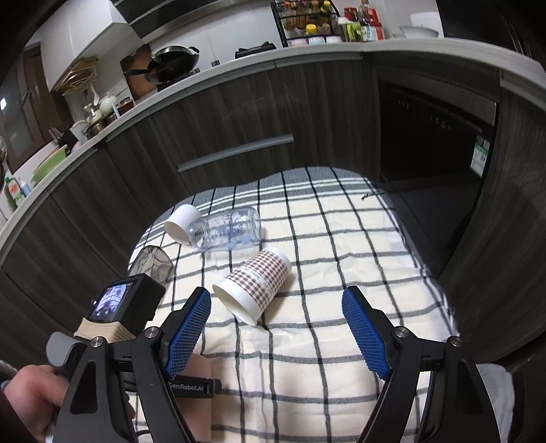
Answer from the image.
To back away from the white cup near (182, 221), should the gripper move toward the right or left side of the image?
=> right
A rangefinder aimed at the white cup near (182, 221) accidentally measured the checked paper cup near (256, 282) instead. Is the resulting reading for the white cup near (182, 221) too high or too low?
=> too low
